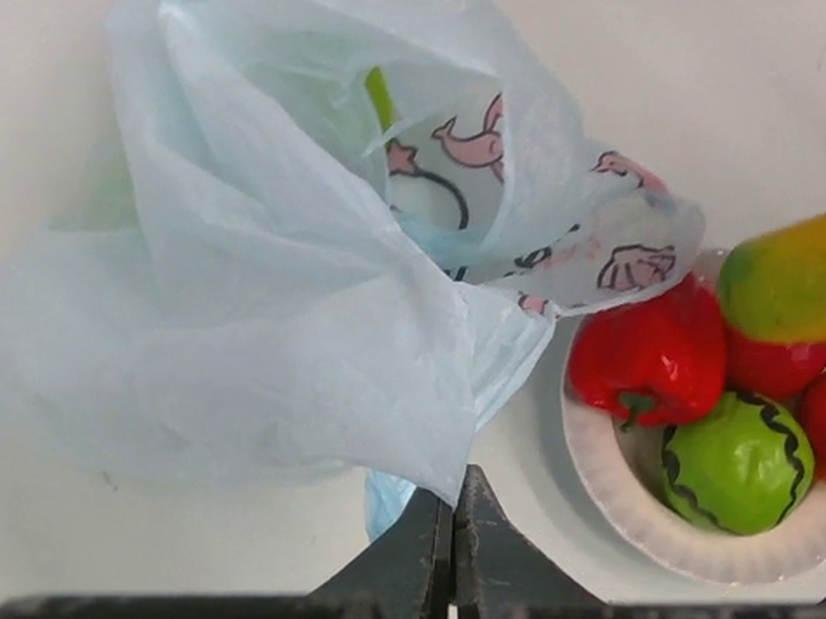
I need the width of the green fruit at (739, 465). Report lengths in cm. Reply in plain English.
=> To grasp the green fruit at (739, 465), the gripper must open about 7.9 centimeters.
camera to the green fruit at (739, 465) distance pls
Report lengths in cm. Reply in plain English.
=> The distance from the camera to the green fruit at (739, 465) comes out to 34.9 centimeters.
